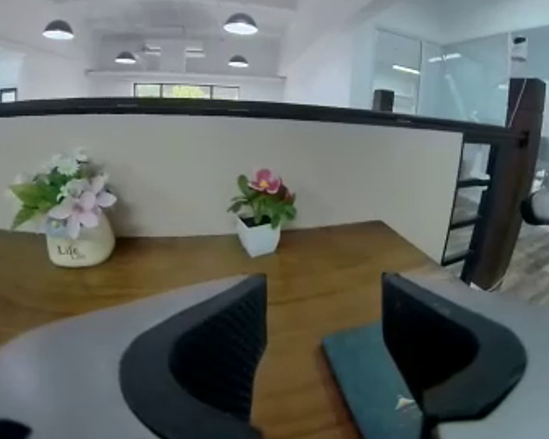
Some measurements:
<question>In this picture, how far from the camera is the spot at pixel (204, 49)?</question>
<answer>4.58 m</answer>
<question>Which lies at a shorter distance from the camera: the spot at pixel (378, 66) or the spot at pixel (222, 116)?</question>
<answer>the spot at pixel (222, 116)</answer>
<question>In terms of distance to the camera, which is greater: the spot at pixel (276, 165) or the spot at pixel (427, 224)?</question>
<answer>the spot at pixel (427, 224)</answer>
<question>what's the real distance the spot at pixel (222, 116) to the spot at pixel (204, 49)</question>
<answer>5.58 m</answer>
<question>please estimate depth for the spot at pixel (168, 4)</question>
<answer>3.45 m</answer>
